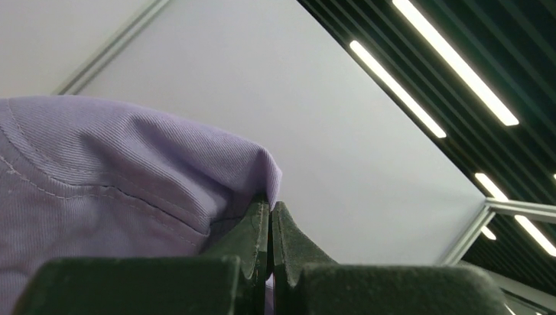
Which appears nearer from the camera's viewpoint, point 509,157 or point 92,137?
point 92,137

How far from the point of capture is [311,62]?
86.4cm

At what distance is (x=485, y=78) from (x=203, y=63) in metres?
2.127

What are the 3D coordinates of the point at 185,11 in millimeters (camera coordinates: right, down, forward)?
(-227, -358, 804)

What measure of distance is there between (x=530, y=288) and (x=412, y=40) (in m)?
3.409

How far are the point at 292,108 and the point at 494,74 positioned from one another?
1.924m

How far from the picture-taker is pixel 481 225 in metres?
0.945

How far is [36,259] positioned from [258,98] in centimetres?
72.6

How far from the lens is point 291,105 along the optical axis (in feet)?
2.801

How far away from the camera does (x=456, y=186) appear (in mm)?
946

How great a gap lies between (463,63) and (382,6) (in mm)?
716

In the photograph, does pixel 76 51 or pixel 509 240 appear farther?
pixel 509 240

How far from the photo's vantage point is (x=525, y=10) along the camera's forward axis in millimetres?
1734

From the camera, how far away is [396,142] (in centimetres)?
91.0

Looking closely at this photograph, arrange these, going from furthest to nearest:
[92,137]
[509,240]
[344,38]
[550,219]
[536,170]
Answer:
1. [509,240]
2. [344,38]
3. [536,170]
4. [550,219]
5. [92,137]

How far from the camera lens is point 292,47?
854 millimetres

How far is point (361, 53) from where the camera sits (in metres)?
3.065

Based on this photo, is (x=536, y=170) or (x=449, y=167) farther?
(x=536, y=170)

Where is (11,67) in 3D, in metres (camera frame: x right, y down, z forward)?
(-0.535, -0.180, 0.646)

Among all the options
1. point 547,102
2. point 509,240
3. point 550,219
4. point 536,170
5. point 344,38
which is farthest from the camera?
point 509,240

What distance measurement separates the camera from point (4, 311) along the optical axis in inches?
5.49

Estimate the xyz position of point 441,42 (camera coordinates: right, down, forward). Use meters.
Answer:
(1.084, -0.763, 2.207)

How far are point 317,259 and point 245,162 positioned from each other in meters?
0.069
